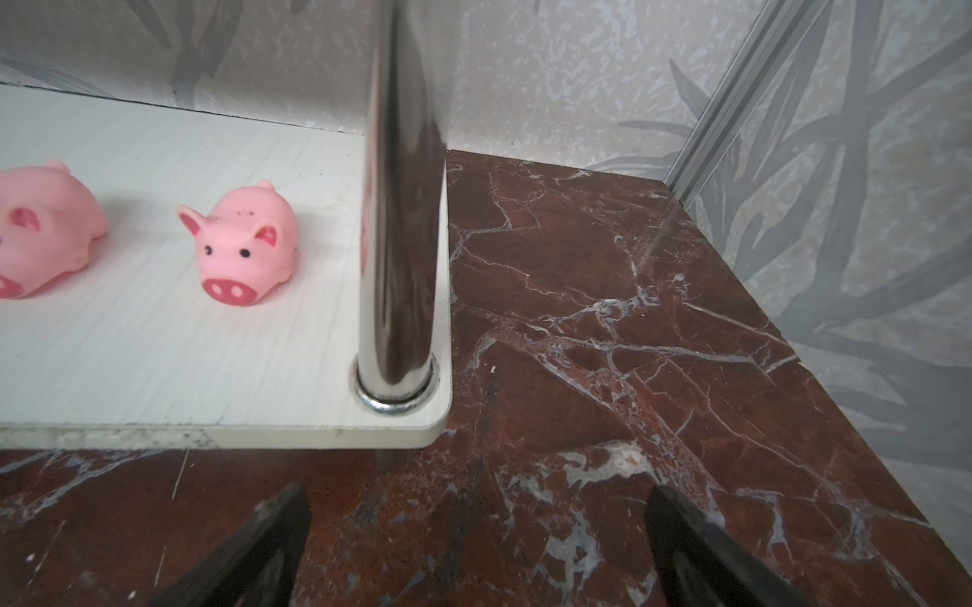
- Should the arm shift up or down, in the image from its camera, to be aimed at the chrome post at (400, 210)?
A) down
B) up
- B) up
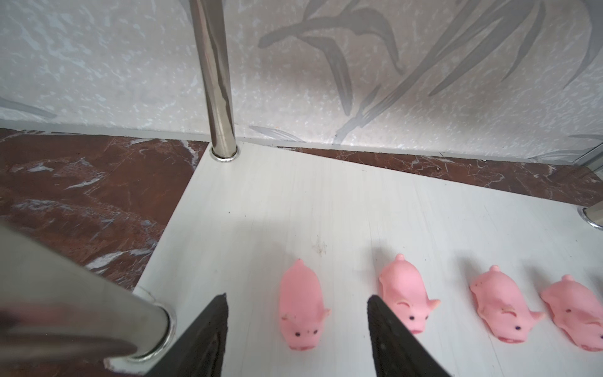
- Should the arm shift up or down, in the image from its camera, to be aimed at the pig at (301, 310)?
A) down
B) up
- A) down
